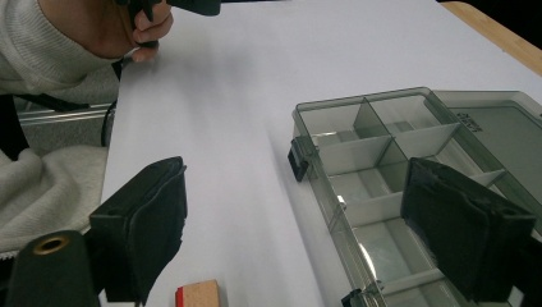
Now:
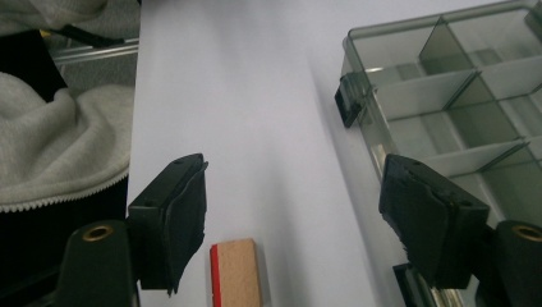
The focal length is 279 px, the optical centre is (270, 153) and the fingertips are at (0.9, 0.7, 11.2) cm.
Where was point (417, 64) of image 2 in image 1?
[352, 131]
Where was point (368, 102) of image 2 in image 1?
[314, 160]
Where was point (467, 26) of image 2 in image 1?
[382, 104]
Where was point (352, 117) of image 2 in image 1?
[302, 172]
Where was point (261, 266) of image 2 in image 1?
[223, 306]
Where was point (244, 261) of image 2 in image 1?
[208, 301]
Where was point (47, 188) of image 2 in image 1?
[8, 242]
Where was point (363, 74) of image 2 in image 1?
[308, 138]
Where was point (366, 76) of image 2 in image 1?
[310, 139]
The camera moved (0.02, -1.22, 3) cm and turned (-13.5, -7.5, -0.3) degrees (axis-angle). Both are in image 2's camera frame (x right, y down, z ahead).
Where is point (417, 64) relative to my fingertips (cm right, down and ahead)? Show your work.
Match in image 1: (352, 131)
Lens distortion: small
With the camera's turn undone = (352, 131) rotated by (13.5, 7.5, 0.3) degrees = (399, 60)
Shift in x = 399 - 417 = -18 px
Pixels from centre = 399 - 270 = 129 px
Depth = (focal length * move right - pixels from centre * move ahead) / shift = (279 * 0.02 - 129 * 3) / (-18) = (5.58 - 387) / (-18) = -381.42 / (-18) = 21.2 cm
Right of the camera = (x - centre x) * depth / focal length = (417 - 270) * 21.2 / 279 = 11.2 cm
Down from the camera = (y - centre y) * depth / focal length = (64 - 153) * 21.2 / 279 = -6.8 cm
Offset = (right, down, depth) - fingertips = (11.2, -6.8, 21.2) - (0.9, 0.7, 11.2) = (10.3, -7.5, 10.0) cm
Between the fingers? no
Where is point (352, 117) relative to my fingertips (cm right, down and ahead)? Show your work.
Match in image 1: (302, 172)
Lens distortion: small
With the camera's turn undone = (302, 172) rotated by (13.5, 7.5, 0.3) degrees = (341, 106)
Shift in x = 341 - 352 = -11 px
Pixels from centre = 341 - 270 = 71 px
Depth = (focal length * move right - pixels from centre * move ahead) / shift = (279 * 0.02 - 71 * 3) / (-11) = (5.58 - 213) / (-11) = -207.42 / (-11) = 18.9 cm
Right of the camera = (x - centre x) * depth / focal length = (352 - 270) * 18.9 / 279 = 5.6 cm
Down from the camera = (y - centre y) * depth / focal length = (117 - 153) * 18.9 / 279 = -2.4 cm
Offset = (right, down, depth) - fingertips = (5.6, -2.4, 18.9) - (0.9, 0.7, 11.2) = (4.7, -3.1, 7.7) cm
Between the fingers? no
